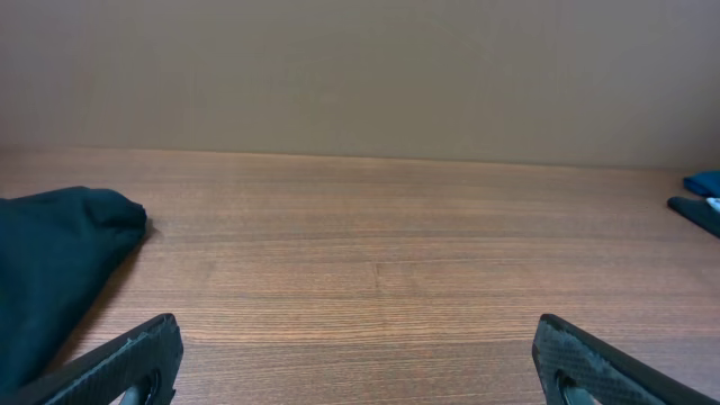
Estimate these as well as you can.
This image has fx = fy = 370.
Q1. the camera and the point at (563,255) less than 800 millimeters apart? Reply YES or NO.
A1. YES

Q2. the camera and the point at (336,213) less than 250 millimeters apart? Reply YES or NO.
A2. NO

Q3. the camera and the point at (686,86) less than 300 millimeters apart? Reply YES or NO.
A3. NO

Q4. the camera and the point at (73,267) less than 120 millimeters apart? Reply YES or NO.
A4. NO

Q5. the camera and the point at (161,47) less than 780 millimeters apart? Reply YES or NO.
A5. YES

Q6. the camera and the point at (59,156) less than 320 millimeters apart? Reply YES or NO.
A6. NO

